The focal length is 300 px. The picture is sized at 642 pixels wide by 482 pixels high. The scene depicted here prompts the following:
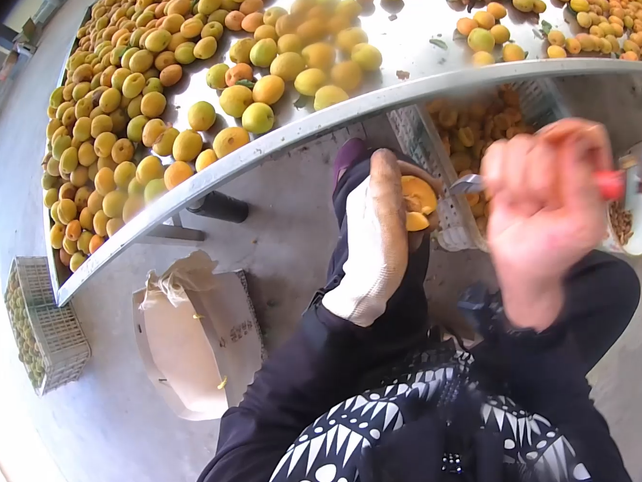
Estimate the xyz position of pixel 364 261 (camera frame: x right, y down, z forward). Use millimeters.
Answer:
(36, 17, 242)

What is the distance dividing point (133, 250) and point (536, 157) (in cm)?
118.7

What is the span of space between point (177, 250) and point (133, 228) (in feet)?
1.645

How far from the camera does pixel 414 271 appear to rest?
0.367 meters

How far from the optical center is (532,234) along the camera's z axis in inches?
5.79

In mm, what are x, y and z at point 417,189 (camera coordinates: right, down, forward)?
(82, -46, 245)

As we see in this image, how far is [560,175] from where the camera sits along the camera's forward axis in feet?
0.388

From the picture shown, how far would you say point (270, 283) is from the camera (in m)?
0.779

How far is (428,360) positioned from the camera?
0.332m

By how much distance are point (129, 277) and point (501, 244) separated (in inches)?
43.46

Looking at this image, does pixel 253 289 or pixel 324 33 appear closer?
pixel 324 33

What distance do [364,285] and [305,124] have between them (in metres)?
0.202

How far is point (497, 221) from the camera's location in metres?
0.176

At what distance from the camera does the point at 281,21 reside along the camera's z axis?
36.4 centimetres

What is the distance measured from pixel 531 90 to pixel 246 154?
2.184 feet

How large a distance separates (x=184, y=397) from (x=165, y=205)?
17.88 inches

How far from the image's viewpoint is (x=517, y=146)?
0.146 m

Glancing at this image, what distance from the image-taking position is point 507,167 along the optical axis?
152 millimetres

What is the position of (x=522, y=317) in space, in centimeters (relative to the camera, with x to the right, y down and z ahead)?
(15.9, 5.9, 19.0)
